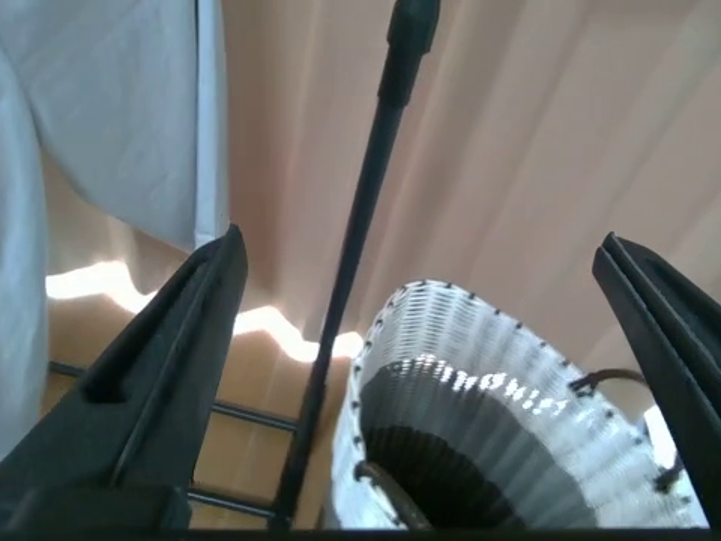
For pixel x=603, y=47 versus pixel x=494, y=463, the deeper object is pixel x=494, y=463.
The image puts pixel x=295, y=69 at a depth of 66 centimeters.
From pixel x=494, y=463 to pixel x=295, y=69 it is 65 centimeters.
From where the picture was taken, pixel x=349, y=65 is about 65 centimeters away.
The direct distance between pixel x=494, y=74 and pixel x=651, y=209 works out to 33 centimeters.
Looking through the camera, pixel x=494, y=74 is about 62 centimeters away.
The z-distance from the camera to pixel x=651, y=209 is 72 centimeters.
